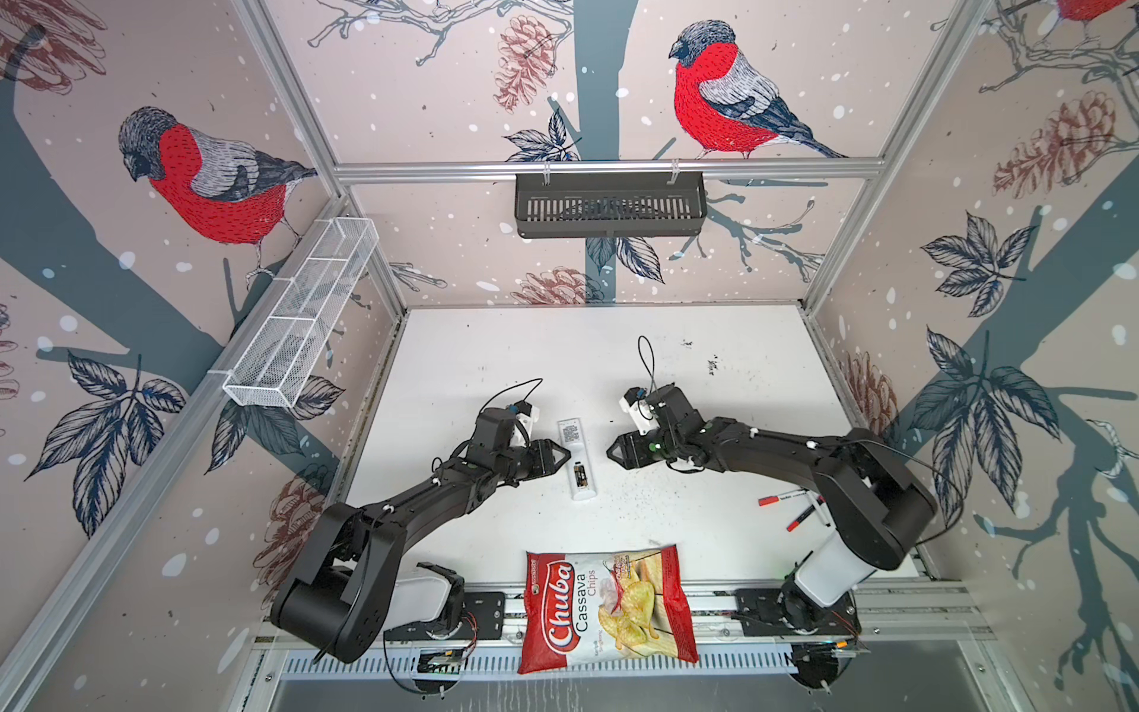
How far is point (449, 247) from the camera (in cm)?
114.4
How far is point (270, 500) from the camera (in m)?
0.79
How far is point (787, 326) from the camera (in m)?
1.20
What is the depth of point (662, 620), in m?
0.71
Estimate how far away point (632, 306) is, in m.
1.29
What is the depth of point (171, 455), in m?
0.56
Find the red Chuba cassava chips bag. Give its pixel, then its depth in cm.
(587, 607), 71.3 cm
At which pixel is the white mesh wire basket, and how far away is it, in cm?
(272, 369), 72.0 cm
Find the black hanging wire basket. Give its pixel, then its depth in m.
(547, 209), 0.970 m
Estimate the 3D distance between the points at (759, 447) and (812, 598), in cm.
25.4
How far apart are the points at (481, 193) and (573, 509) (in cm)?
75.6
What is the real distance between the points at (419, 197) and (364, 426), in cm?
57.5
